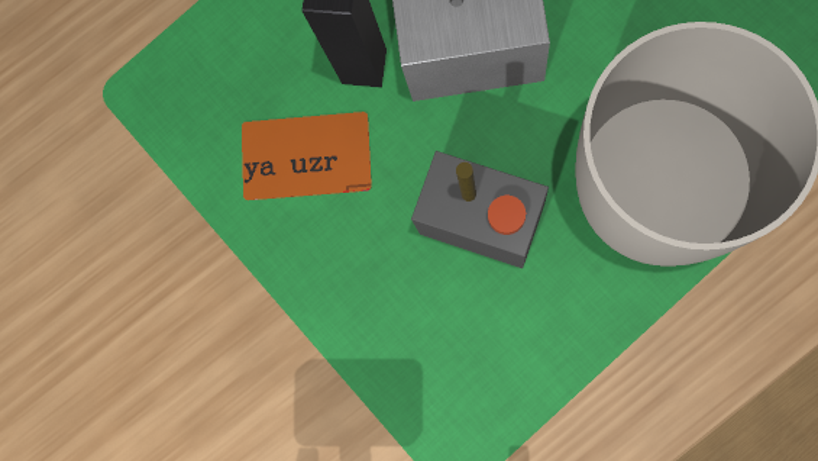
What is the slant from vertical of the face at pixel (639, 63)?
1 degree

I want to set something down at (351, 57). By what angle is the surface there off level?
90 degrees

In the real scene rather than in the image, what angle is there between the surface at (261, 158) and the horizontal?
0 degrees

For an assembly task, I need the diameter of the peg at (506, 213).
2 centimeters

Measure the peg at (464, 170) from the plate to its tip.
5 centimeters

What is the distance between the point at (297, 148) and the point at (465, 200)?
13 centimeters

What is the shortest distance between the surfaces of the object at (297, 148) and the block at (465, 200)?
4 centimeters

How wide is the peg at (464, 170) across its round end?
1 centimeter

